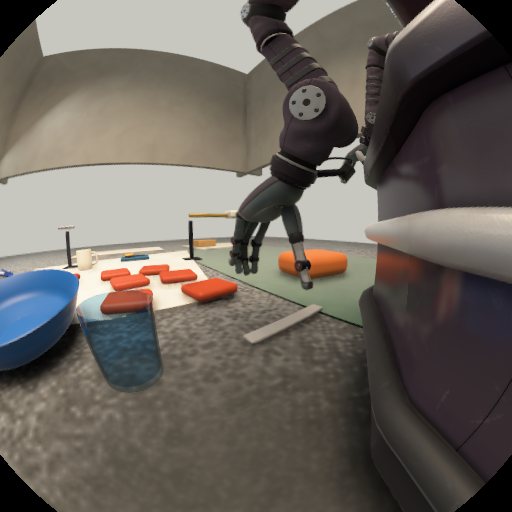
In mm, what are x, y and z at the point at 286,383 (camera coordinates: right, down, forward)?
(34, 142, 184)

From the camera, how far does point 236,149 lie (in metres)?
2.499

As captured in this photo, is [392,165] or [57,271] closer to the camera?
[392,165]

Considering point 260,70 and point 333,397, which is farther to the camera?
point 260,70

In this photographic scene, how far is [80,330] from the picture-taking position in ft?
0.781

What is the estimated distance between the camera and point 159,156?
75.69 inches

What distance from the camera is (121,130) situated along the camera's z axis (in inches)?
61.99

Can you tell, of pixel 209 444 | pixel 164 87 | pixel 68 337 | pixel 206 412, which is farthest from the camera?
pixel 164 87

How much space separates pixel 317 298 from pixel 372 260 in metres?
0.731

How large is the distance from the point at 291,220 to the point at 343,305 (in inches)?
9.57

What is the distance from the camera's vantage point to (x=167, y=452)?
0.087 meters

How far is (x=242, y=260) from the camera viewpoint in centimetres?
36.1

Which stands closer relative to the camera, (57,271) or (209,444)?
(209,444)

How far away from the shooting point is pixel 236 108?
2.387m

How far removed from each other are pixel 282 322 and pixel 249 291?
21.4cm

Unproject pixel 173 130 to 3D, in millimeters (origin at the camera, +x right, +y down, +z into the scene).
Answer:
(-1038, -1579, 1951)

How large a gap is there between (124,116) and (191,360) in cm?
270.6

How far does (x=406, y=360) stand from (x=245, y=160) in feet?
9.613

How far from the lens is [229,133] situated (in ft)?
7.864

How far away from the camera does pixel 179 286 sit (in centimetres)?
52.4

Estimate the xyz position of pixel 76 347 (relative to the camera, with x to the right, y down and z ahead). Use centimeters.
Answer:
(-28.3, 14.4, 19.0)

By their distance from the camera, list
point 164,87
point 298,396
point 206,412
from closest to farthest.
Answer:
point 206,412 → point 298,396 → point 164,87

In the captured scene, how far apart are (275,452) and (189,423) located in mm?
80
